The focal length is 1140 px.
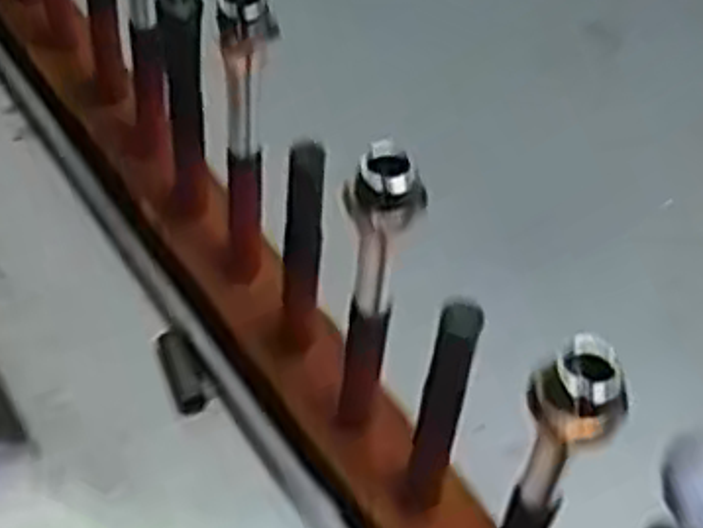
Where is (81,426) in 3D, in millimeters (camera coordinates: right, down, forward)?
(-125, 76, 524)

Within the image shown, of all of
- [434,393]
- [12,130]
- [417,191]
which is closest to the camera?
[417,191]

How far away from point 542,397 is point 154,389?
243mm

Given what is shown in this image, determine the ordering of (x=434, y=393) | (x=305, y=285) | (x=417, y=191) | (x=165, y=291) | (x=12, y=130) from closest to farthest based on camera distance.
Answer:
(x=417, y=191) → (x=434, y=393) → (x=305, y=285) → (x=165, y=291) → (x=12, y=130)

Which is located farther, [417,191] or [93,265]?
[93,265]

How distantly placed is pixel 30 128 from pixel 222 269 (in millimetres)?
190

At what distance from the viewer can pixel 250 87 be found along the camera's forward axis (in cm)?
46.0

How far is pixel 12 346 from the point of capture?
1.840 ft

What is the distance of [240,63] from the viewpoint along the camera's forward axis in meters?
0.456

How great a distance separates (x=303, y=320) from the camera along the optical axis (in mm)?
526

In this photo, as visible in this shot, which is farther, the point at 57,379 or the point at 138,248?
the point at 138,248

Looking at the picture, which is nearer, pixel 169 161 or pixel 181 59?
pixel 181 59

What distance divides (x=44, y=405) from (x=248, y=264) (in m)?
0.120

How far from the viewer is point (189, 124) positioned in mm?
582

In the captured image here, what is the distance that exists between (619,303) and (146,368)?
304 mm

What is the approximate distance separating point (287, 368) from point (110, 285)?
112mm

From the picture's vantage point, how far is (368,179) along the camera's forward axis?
1.293 feet

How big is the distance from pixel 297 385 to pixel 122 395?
0.083 meters

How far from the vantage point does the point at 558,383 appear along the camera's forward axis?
34.6cm

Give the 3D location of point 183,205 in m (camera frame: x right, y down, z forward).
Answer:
(-0.089, -0.031, 0.602)

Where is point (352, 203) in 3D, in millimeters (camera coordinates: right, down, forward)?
(0, -22, 404)

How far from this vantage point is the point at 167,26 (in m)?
0.548

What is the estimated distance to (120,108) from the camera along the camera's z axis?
25.43 inches
